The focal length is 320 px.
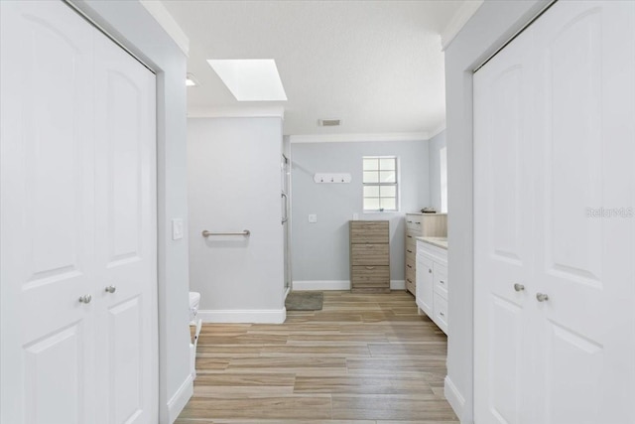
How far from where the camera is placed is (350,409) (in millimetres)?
2018

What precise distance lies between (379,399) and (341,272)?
9.63 feet

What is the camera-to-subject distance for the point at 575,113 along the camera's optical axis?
1092 mm

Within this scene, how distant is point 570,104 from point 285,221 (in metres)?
3.63

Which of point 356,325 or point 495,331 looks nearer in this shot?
point 495,331

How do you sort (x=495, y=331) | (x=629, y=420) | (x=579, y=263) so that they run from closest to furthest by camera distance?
(x=629, y=420) < (x=579, y=263) < (x=495, y=331)

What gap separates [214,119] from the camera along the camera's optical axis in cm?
355

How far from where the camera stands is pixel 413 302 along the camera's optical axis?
4.32 meters

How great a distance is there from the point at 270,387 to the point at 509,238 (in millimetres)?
1841

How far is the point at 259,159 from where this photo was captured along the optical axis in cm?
357

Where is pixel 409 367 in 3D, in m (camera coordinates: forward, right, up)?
(2.54, 0.72, -1.23)

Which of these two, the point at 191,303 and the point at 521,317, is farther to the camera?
the point at 191,303

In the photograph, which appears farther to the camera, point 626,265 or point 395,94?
point 395,94

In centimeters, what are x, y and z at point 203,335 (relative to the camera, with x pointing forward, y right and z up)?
(324, -114, -124)

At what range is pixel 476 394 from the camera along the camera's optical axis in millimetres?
1765

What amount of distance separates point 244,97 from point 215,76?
599 mm

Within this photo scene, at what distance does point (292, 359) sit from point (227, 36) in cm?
248

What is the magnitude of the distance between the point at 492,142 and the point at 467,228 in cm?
49

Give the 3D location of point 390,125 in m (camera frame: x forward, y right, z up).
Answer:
(4.47, 1.01, 1.20)

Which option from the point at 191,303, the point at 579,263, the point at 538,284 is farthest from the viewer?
the point at 191,303

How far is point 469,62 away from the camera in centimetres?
174

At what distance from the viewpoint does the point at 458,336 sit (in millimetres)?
1934

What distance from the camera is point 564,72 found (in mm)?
1138
